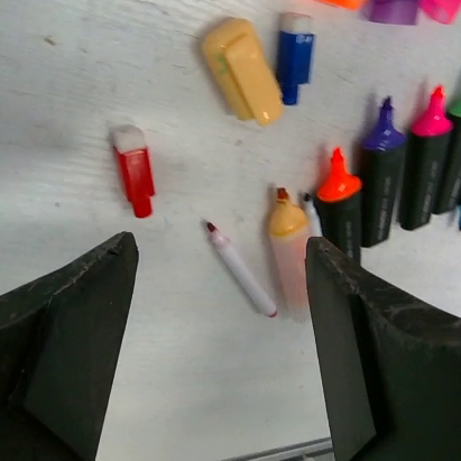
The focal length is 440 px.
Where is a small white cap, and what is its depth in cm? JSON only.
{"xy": [294, 22], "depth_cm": 19.1}
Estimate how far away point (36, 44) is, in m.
0.160
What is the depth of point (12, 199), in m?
0.181
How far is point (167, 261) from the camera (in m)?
0.231
